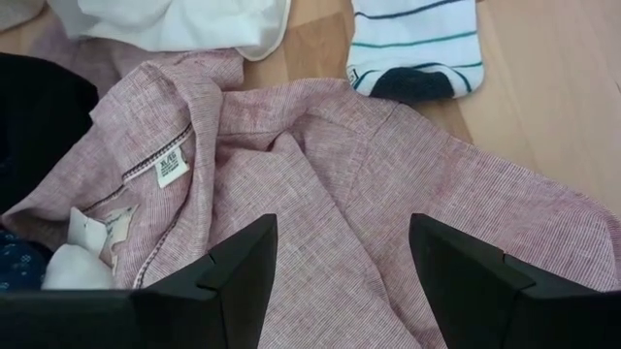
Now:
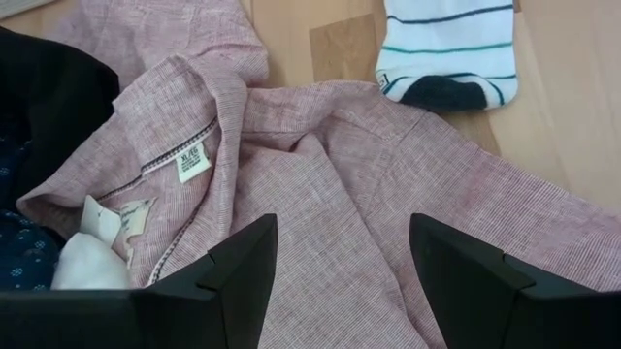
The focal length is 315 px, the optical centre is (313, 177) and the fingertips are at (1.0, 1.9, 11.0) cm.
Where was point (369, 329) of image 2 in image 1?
[351, 319]
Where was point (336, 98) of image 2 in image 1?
[307, 96]
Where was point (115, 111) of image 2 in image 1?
[94, 123]
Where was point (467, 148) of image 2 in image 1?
[438, 137]
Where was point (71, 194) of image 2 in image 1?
[55, 207]
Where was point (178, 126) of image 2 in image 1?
[154, 132]
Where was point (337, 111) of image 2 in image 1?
[311, 108]
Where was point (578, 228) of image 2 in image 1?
[548, 206]
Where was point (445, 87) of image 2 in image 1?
[411, 78]
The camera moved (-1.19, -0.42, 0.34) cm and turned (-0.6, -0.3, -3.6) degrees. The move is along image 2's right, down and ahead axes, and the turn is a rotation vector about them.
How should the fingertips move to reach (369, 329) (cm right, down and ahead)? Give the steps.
In image 1: (351, 319)
Lens distortion: small
Corrected for the turn = (351, 319) rotated by (0.6, 0.3, 3.6) degrees = (344, 317)
Disparity in x = 344 - 369 = -25 px
Pixels from centre = 344 - 313 = 31 px
Depth = (focal length * move right - pixels from centre * move ahead) / disparity = (315 * (-1.19) - 31 * 0.34) / (-25) = (-374.85 - 10.54) / (-25) = -385.39 / (-25) = 15.4 cm
Right of the camera = (x - centre x) * depth / focal length = (369 - 313) * 15.4 / 315 = 2.7 cm
Down from the camera = (y - centre y) * depth / focal length = (329 - 177) * 15.4 / 315 = 7.4 cm
Offset = (right, down, depth) - fingertips = (2.7, 7.4, 15.4) - (1.0, 1.9, 11.0) = (1.7, 5.5, 4.4) cm
Between the fingers? no
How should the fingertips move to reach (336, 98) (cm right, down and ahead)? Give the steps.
In image 1: (307, 96)
Lens distortion: small
Corrected for the turn = (307, 96) rotated by (0.6, 0.3, 3.6) degrees = (314, 92)
Disparity in x = 314 - 336 = -22 px
Pixels from centre = 314 - 313 = 1 px
Depth = (focal length * move right - pixels from centre * move ahead) / disparity = (315 * (-1.19) - 1 * 0.34) / (-22) = (-374.85 - 0.34) / (-22) = -375.19 / (-22) = 17.1 cm
Right of the camera = (x - centre x) * depth / focal length = (336 - 313) * 17.1 / 315 = 1.2 cm
Down from the camera = (y - centre y) * depth / focal length = (98 - 177) * 17.1 / 315 = -4.3 cm
Offset = (right, down, depth) - fingertips = (1.2, -4.3, 17.1) - (1.0, 1.9, 11.0) = (0.2, -6.2, 6.1) cm
Between the fingers? no
